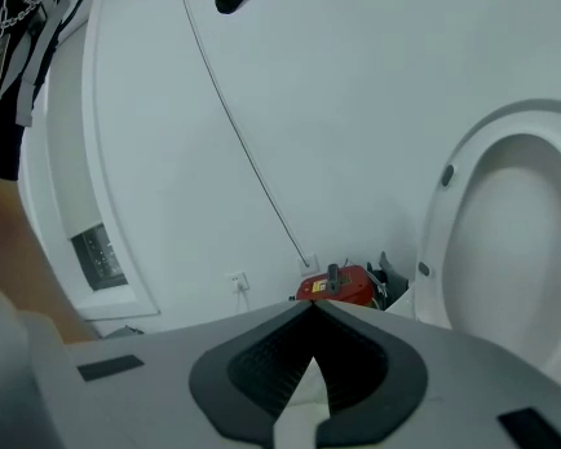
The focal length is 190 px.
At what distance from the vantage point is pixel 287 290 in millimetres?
864

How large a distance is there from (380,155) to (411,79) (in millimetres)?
349

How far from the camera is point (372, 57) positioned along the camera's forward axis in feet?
1.984

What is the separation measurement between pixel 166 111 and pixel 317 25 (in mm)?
754

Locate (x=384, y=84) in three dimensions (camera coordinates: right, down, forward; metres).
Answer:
(0.425, -0.597, 0.631)

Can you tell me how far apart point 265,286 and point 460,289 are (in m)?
0.743

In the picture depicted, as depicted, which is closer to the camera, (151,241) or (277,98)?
(277,98)

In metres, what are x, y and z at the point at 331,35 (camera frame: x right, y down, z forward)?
(0.183, -0.806, 0.597)

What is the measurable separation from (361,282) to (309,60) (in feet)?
2.850

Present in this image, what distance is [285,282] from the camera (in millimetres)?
856

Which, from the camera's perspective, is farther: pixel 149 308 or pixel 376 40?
pixel 149 308

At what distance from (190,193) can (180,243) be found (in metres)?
0.230

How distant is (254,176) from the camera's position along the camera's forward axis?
763 millimetres

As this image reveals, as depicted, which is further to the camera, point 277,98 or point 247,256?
point 247,256

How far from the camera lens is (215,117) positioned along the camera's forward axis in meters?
0.719

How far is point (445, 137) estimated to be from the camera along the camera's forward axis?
1.816ft

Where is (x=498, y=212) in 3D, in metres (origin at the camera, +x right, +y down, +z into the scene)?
(0.289, -0.007, 0.165)

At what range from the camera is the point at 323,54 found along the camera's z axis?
0.624m

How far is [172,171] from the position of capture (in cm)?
78.2

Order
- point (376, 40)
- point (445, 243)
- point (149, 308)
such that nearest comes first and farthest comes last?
point (445, 243)
point (376, 40)
point (149, 308)

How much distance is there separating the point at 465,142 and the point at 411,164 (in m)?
0.614

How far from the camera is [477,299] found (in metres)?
0.202

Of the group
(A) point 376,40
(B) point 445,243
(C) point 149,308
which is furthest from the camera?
(C) point 149,308
